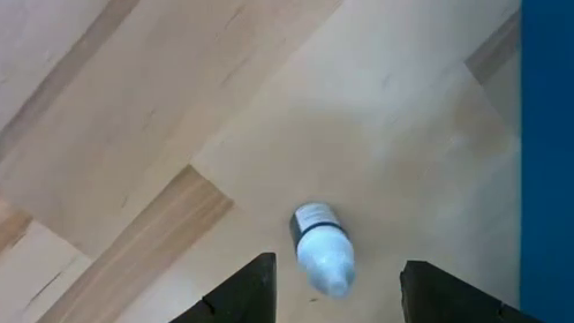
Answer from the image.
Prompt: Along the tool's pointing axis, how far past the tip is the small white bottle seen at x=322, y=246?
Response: 0.016 meters

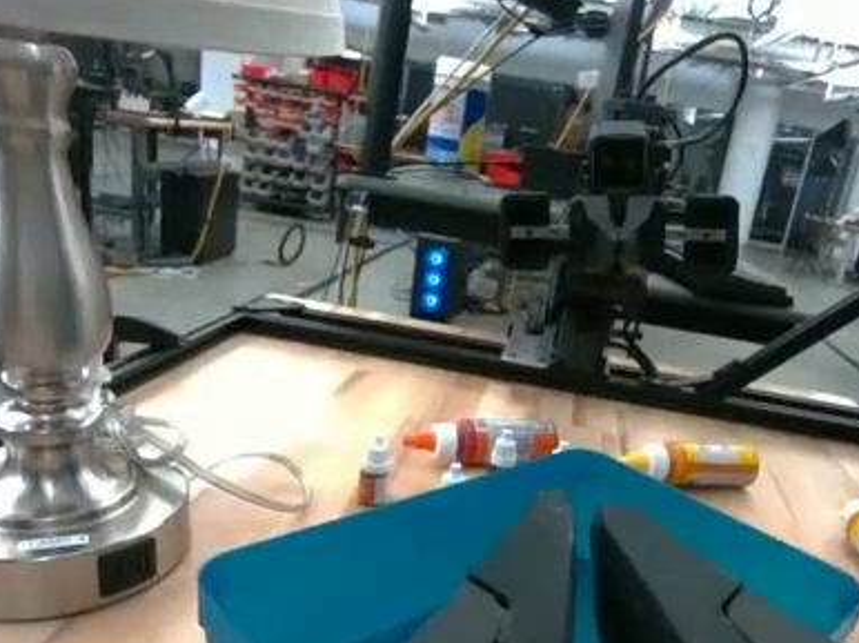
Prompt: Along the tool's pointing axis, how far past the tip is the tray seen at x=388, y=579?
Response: 0.198 meters

